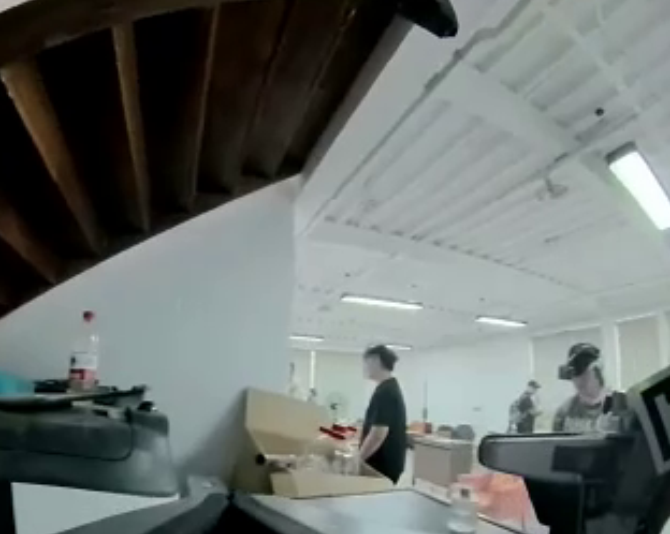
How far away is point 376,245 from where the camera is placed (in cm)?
316.6

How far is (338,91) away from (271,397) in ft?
5.382

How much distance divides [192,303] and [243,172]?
0.858 metres

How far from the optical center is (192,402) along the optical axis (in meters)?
1.451

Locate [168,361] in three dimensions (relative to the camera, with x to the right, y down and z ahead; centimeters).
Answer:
(-83.8, 47.3, 144.8)

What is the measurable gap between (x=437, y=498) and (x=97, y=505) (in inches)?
35.09

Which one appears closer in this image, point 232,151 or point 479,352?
point 232,151

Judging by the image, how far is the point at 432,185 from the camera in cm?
252.7

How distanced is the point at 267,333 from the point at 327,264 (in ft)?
7.187

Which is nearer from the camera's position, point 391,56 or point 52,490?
point 52,490

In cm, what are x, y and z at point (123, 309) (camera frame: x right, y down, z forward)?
(-105.8, 18.8, 139.3)

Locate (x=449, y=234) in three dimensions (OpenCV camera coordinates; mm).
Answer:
(1104, -321, 3265)

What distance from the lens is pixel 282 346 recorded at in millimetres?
1833

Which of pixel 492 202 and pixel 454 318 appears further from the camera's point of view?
pixel 454 318

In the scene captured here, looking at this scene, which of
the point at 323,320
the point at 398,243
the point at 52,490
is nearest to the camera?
the point at 52,490

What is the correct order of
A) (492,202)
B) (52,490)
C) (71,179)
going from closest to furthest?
(52,490) → (71,179) → (492,202)

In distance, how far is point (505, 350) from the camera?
5.186 m

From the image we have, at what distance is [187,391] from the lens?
4.777 feet

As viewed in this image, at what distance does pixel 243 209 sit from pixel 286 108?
0.678 metres

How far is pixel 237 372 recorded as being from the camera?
5.368 feet

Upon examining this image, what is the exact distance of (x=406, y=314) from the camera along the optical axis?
5544 mm

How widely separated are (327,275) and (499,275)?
82.22 inches

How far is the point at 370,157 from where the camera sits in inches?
72.17
